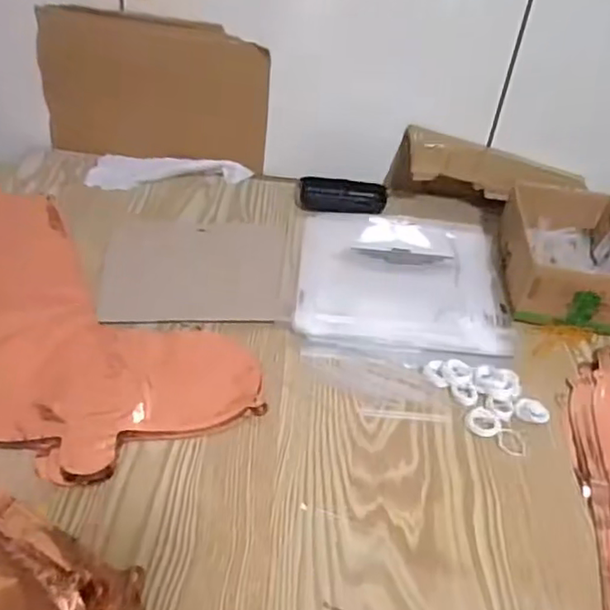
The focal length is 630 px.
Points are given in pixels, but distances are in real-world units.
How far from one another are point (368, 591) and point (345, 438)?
0.126m

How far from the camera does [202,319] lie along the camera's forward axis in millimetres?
623

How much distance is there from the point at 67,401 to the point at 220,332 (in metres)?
0.153

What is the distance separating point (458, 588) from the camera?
1.417 feet

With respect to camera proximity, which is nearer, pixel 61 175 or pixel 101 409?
pixel 101 409

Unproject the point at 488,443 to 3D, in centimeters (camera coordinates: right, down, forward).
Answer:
(15.3, 11.6, 52.8)

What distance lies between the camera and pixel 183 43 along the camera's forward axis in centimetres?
76.2

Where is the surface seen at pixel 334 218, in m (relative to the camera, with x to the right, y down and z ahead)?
(0.036, -0.107, 0.779)

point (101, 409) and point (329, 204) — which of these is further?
point (329, 204)

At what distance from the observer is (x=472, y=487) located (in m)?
0.496

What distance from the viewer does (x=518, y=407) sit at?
55.4cm

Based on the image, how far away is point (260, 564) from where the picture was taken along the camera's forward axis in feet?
1.415

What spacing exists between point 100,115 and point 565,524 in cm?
70.6

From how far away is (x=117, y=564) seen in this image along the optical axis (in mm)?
416

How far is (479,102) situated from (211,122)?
0.343 meters

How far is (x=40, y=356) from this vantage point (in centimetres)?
55.1

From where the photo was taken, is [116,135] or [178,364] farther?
[116,135]

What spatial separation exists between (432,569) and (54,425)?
1.007ft

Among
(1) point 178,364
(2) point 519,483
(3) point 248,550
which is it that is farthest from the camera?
(1) point 178,364

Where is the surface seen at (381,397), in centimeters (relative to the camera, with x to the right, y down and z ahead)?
(6.7, 8.1, 55.7)

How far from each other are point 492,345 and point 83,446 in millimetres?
385

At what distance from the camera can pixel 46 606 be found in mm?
385

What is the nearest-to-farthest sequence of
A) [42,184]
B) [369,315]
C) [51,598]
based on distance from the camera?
[51,598]
[369,315]
[42,184]
